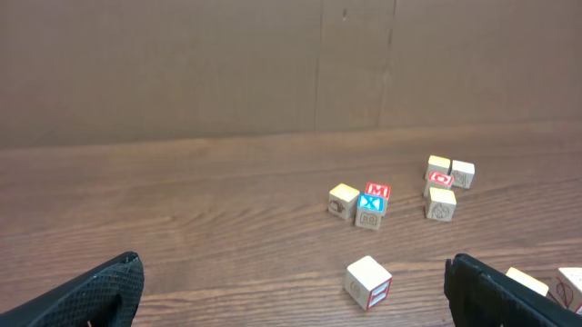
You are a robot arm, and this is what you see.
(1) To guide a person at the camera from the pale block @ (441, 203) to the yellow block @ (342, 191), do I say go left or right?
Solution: Left
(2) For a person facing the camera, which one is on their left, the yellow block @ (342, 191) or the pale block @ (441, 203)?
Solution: The pale block
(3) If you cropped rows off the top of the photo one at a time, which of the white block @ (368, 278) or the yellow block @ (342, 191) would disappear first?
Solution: The yellow block
